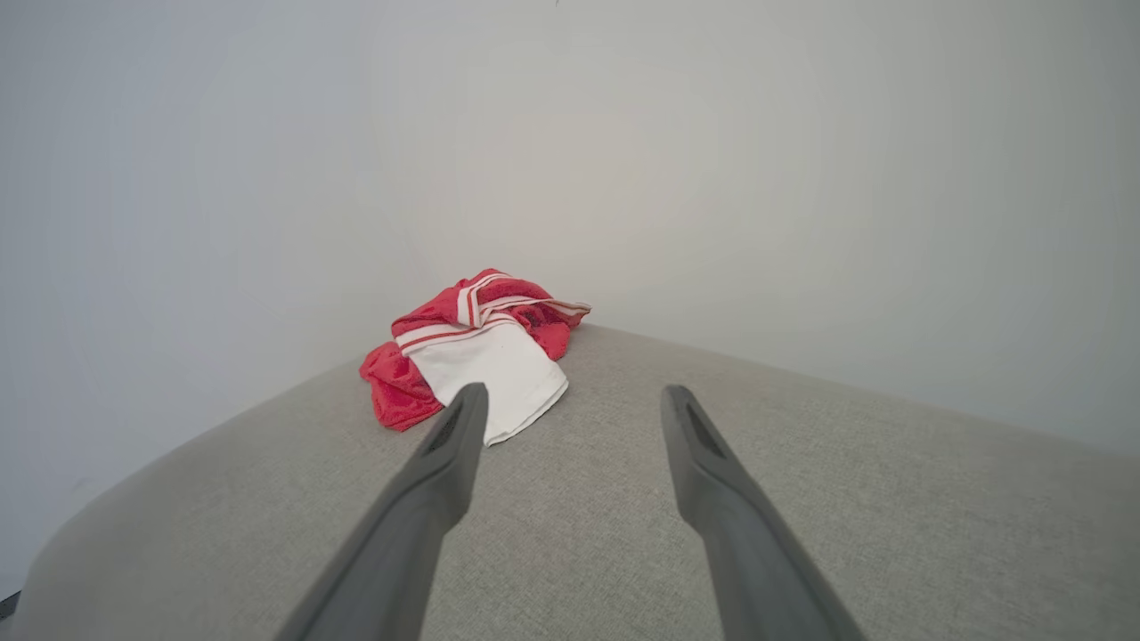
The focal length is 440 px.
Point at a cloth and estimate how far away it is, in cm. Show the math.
Pixel: (484, 335)
Opposite edges: (392, 333), (566, 386)
Span in the image = sqrt((566 - 392)**2 + (386 - 333)**2) = 182 px
True span ~ 14.9 cm
Distance = focal length * true span / span in the image = 440 * 14.9 / 182 = 36.0 cm
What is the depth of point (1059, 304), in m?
0.36
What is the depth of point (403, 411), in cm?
35.0
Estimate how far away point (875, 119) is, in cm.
38.9
